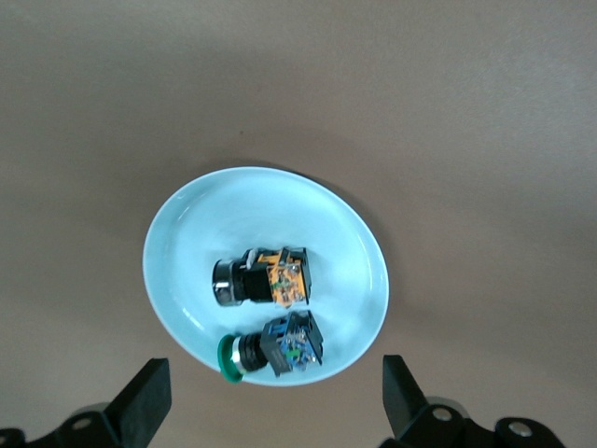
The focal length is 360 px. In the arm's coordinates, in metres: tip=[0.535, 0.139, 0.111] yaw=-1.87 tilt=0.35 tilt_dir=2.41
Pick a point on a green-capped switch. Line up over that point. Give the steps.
Green-capped switch: pixel (275, 345)
Going straight down, the gripper lands at: (307, 262)
Error right in the image: about -0.024 m
Error up in the image: about -0.066 m
Image right, in the arm's axes = (cos(yaw), sin(yaw)) = (cos(-1.87), sin(-1.87)) = (-0.295, -0.956)
Image up, in the arm's axes = (-sin(yaw), cos(yaw)) = (0.956, -0.295)
Move = error right * image right + error up * image up = -0.024 * (-0.295, -0.956) + (-0.066) * (0.956, -0.295) = (-0.056, 0.042) m
Target = tip + move = (0.535, 0.139) + (-0.056, 0.042) = (0.479, 0.181) m
Distance to move = sqrt((-0.056)^2 + 0.042^2) = 0.070 m
Lined up to begin with (within 0.02 m)? 0.070 >= 0.02, so no
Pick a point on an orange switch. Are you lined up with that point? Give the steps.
Orange switch: pixel (275, 277)
Going straight down, the gripper lands at: (307, 262)
Error right in the image: about -0.021 m
Error up in the image: about -0.007 m
Image right, in the arm's axes = (cos(yaw), sin(yaw)) = (cos(-1.87), sin(-1.87)) = (-0.295, -0.956)
Image up, in the arm's axes = (-sin(yaw), cos(yaw)) = (0.956, -0.295)
Move = error right * image right + error up * image up = -0.021 * (-0.295, -0.956) + (-0.007) * (0.956, -0.295) = (0.000, 0.022) m
Target = tip + move = (0.535, 0.139) + (0.000, 0.022) = (0.535, 0.161) m
Distance to move = sqrt(0.000^2 + 0.022^2) = 0.022 m
Lined up (within 0.02 m)? 0.022 >= 0.02, so no
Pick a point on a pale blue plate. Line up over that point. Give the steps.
Pale blue plate: pixel (186, 224)
Going straight down, the gripper lands at: (307, 262)
Error right in the image: about -0.094 m
Error up in the image: about 0.018 m
Image right, in the arm's axes = (cos(yaw), sin(yaw)) = (cos(-1.87), sin(-1.87)) = (-0.295, -0.956)
Image up, in the arm's axes = (-sin(yaw), cos(yaw)) = (0.956, -0.295)
Move = error right * image right + error up * image up = -0.094 * (-0.295, -0.956) + 0.018 * (0.956, -0.295) = (0.045, 0.085) m
Target = tip + move = (0.535, 0.139) + (0.045, 0.085) = (0.580, 0.224) m
Distance to move = sqrt(0.045^2 + 0.085^2) = 0.096 m
Lined up to begin with (within 0.02 m)? 0.096 >= 0.02, so no
